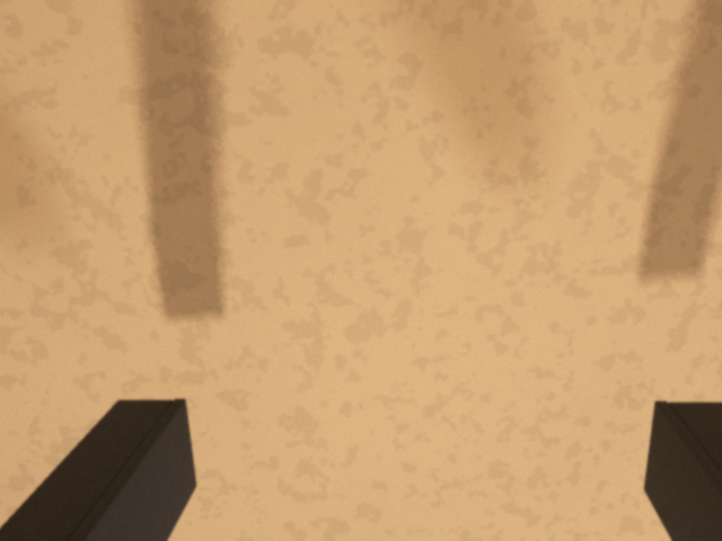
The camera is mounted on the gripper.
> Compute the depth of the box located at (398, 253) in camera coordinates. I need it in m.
0.100 m.
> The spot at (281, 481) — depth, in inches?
4.6 in.
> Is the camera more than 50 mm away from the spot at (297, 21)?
Yep.
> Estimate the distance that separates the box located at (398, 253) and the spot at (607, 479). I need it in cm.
6.0 cm.
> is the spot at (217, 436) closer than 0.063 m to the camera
Nope.
